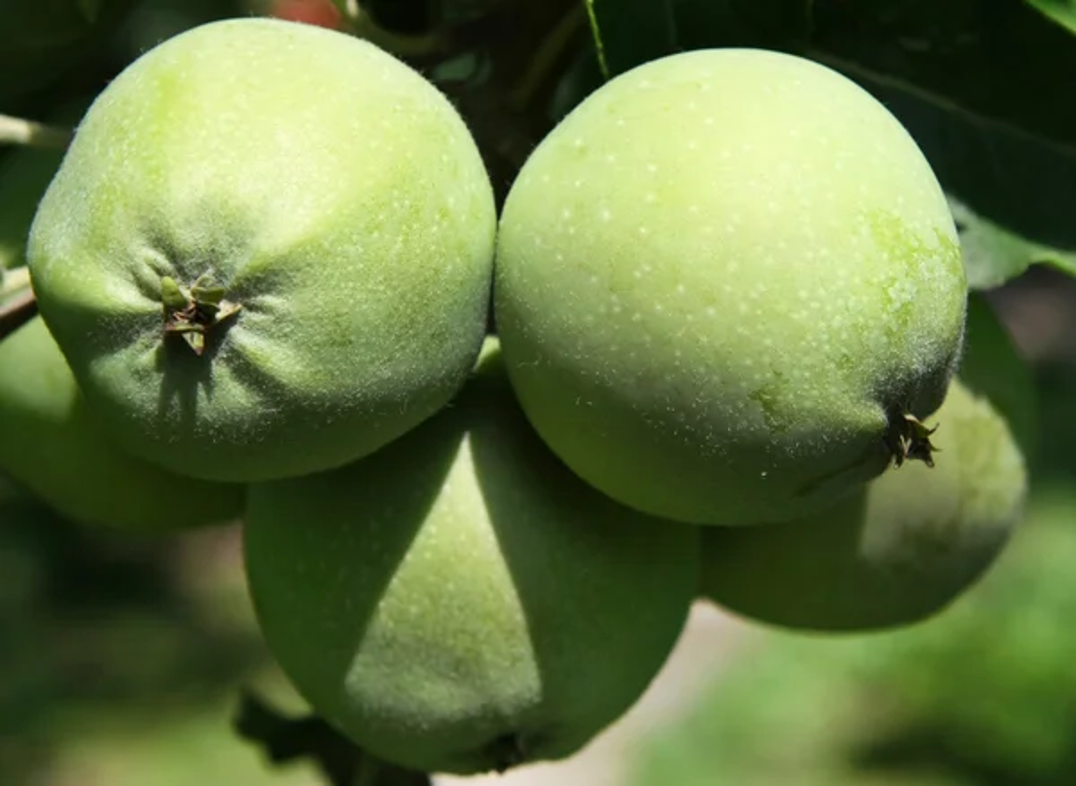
Would the green apple at (728, 289) make it through a 10cm-wide passage?
[a] Yes
[b] No
-> a
Quick one: depth of the green apple at (728, 289)?
[a] 27.3cm
[b] 57.8cm
-> a
